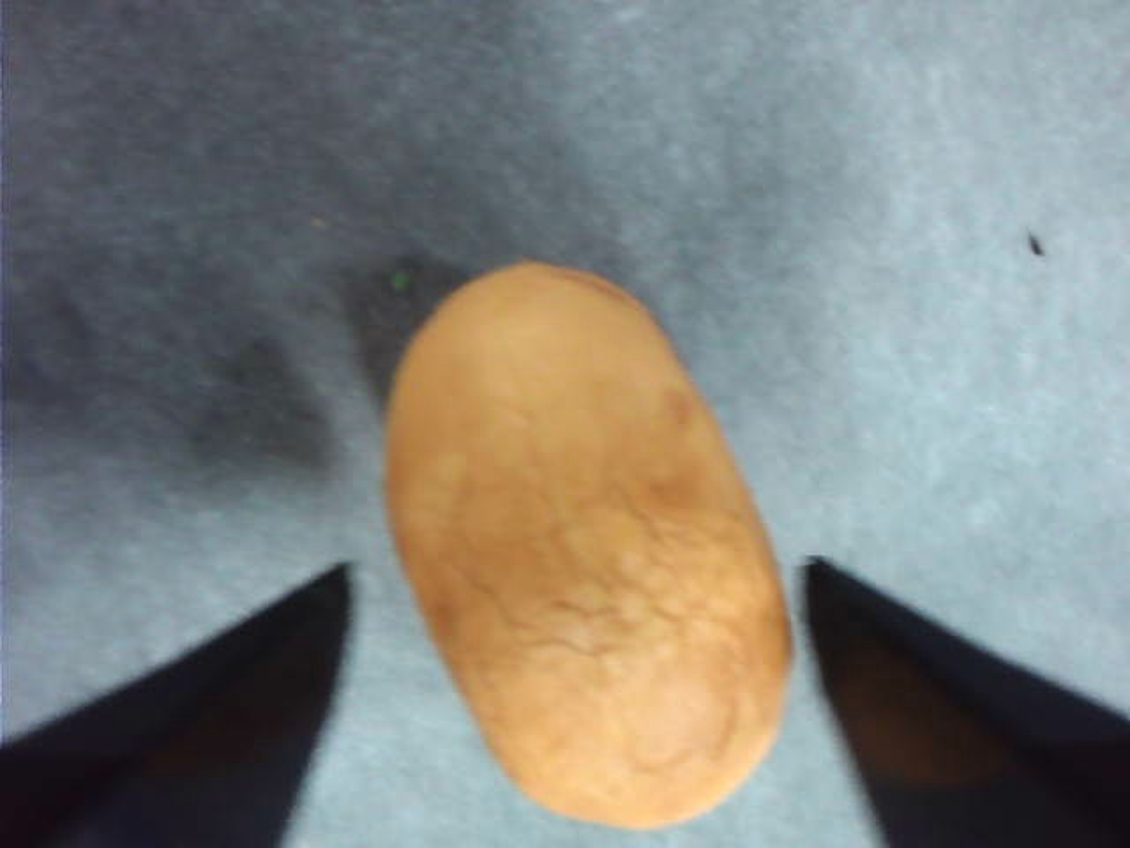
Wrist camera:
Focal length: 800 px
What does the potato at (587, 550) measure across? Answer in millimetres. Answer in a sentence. The potato at (587, 550) has a width of 51 millimetres.
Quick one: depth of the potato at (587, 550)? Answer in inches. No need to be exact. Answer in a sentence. The depth of the potato at (587, 550) is 4 inches.
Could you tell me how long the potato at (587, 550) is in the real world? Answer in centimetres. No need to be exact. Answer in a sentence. Tip to tip, the potato at (587, 550) measures about 9 centimetres.
